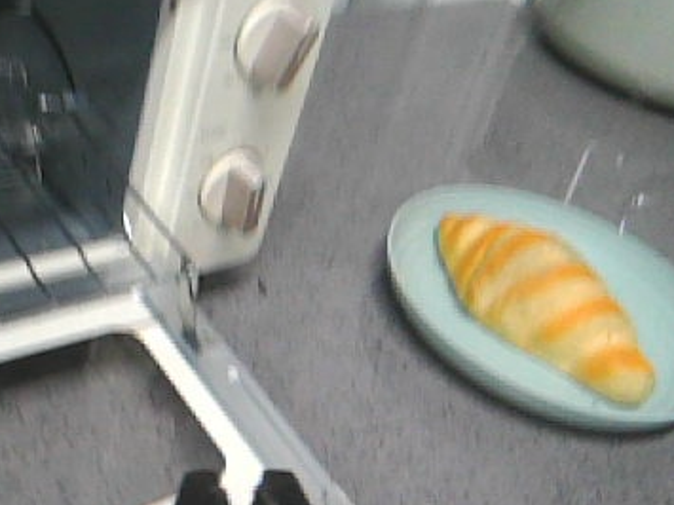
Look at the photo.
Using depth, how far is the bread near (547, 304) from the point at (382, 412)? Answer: 4.7 in
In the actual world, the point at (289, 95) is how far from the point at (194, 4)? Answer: 2.9 in
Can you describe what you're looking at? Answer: A croissant-shaped bread sits on a pale blue-green plate on a grey speckled surface, beside a cream-coloured toaster oven with its door open.
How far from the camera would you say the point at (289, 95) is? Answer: 16.6 in
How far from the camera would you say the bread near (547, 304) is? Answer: 20.6 in
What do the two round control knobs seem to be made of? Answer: Plastic
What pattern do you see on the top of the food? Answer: It has orange-brown stripes running across a paler yellow surface.
